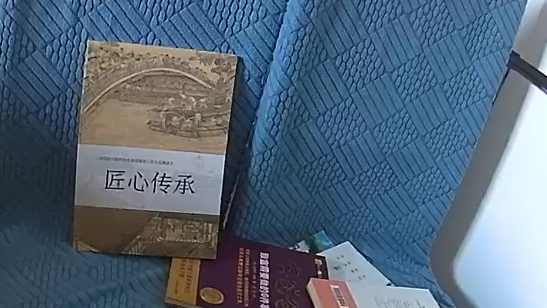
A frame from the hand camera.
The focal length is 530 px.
A puck slides from the tan book seen at (154, 124) horizontally toward the left border of the image. Will it go over the image's central vertical line?
A. no B. yes
Answer: A. no
Relative to the tan book seen at (154, 124), is the camera's pointing error a leftward one?
A. yes B. no
Answer: B. no
